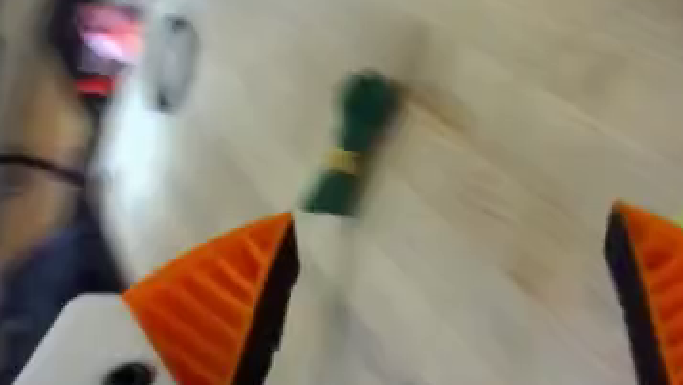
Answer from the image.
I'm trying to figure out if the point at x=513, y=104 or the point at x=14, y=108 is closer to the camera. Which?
Comparing how far the point at x=513, y=104 and the point at x=14, y=108 are from the camera, the nearer is the point at x=513, y=104.
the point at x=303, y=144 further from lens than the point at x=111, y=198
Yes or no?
No.
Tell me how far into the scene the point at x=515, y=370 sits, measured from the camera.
The point at x=515, y=370 sits 343 millimetres from the camera.
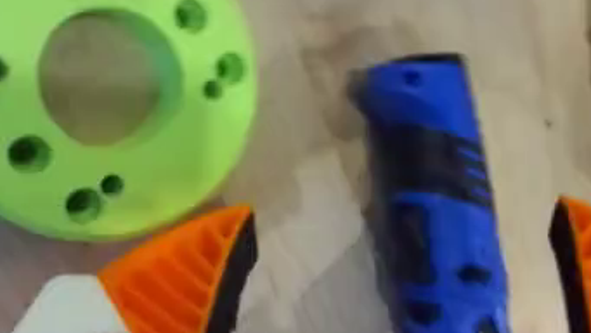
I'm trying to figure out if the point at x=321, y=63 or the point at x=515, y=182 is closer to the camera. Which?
Comparing how far the point at x=321, y=63 and the point at x=515, y=182 are from the camera, the nearer is the point at x=321, y=63.
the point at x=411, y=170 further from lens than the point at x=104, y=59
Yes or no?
Yes.
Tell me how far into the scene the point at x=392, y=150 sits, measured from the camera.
The point at x=392, y=150 sits 239 millimetres from the camera.
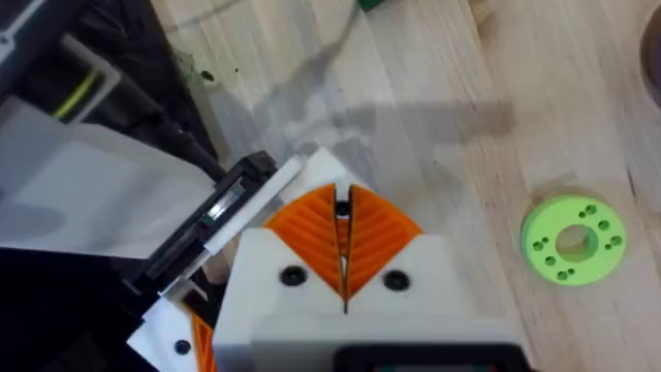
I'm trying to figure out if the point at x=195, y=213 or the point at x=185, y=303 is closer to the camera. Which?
Comparing how far the point at x=195, y=213 and the point at x=185, y=303 are from the camera, the nearer is the point at x=195, y=213.
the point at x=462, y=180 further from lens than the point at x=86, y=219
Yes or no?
Yes.
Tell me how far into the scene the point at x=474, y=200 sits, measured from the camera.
The point at x=474, y=200 sits 380 millimetres from the camera.
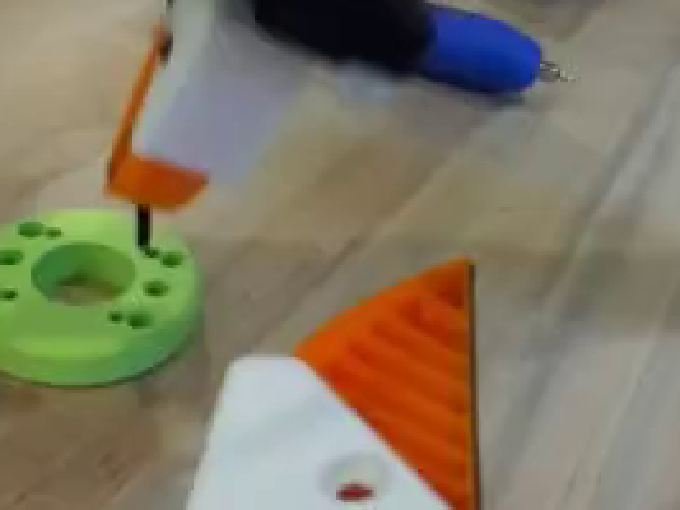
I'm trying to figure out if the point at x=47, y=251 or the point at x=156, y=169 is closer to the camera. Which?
Comparing how far the point at x=47, y=251 and the point at x=156, y=169 are from the camera, the nearer is the point at x=156, y=169.
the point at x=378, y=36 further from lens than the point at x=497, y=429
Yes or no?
No.
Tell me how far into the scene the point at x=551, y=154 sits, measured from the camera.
The point at x=551, y=154 sits 553 millimetres from the camera.
